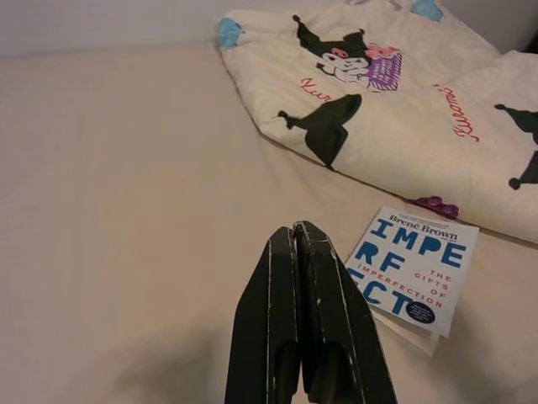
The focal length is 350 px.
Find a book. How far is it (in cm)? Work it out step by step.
Position in the image: (414, 266)
Edge pixels: (347, 258), (459, 292)
Size in pixels = √((459 − 347)² + (292 − 258)²) = 117 px
Physical size ≈ 14.4 cm
Depth = focal length × physical size / size in pixels = 350 × 14.4 / 117 = 43.1 cm
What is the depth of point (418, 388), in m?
0.385
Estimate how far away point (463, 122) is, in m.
0.585
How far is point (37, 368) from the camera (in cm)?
35.2
